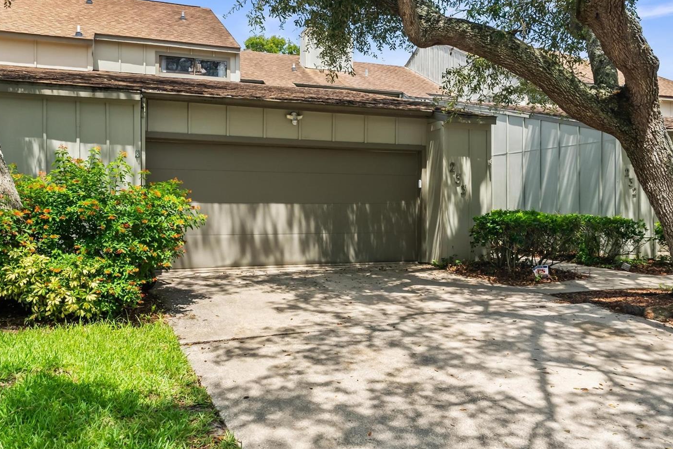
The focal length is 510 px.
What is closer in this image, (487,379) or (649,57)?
(487,379)

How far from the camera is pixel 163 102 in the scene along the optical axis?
8438 mm

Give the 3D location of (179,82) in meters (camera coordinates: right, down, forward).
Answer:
(-3.04, -2.75, 9.87)

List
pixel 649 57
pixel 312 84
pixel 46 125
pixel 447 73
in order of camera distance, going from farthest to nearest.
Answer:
1. pixel 312 84
2. pixel 447 73
3. pixel 46 125
4. pixel 649 57

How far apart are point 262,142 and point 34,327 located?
4991 mm

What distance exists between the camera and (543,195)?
12408mm

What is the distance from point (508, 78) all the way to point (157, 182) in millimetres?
6274

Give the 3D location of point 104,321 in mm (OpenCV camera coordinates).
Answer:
(-2383, 994, 5282)

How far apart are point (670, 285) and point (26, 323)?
28.7ft

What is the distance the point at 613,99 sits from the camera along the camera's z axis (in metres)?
6.65

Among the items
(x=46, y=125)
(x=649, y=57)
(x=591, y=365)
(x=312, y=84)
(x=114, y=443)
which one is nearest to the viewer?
(x=114, y=443)

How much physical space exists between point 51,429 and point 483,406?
2.65 metres

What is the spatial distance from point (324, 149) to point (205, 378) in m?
6.32

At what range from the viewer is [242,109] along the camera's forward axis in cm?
894

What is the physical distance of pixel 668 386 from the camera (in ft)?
12.7

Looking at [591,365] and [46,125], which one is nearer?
[591,365]

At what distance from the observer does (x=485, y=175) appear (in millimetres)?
10057

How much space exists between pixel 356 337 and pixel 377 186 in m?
5.31

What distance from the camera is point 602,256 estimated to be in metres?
10.6

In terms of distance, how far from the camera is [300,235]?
957 cm

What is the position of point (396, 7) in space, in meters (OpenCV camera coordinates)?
(0.93, -3.35, 7.86)

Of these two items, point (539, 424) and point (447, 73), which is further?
point (447, 73)

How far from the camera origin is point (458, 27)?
23.0 ft
